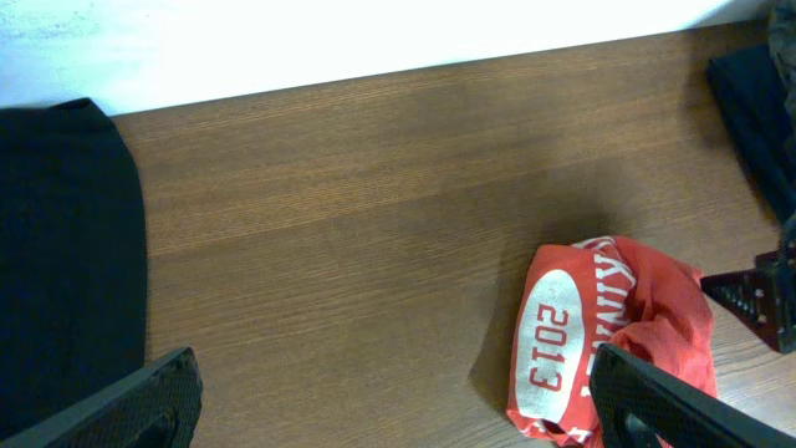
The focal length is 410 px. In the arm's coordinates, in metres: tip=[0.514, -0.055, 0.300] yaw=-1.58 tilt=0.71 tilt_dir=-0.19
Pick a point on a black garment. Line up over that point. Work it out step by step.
Black garment: pixel (72, 235)
Spot straight below the gripper: (350, 333)
Offset right in the image ≈ -0.256 m
Offset up in the image ≈ 0.086 m
Image right, in the arm's axes = (cos(yaw), sin(yaw)) = (cos(-1.58), sin(-1.58)) = (-0.009, -1.000)
Image up, in the arm's axes = (-sin(yaw), cos(yaw)) = (1.000, -0.009)
Move = offset right × image right + offset up × image up = -0.256 × (-0.009, -1.000) + 0.086 × (1.000, -0.009) = (0.088, 0.255) m
Target = tip + move = (0.514, -0.055) + (0.088, 0.255) = (0.602, 0.200) m
Length of the move = √(0.088² + 0.255²) = 0.270 m
Lined up to begin with (within 0.02 m)? 0.270 ≥ 0.02, so no
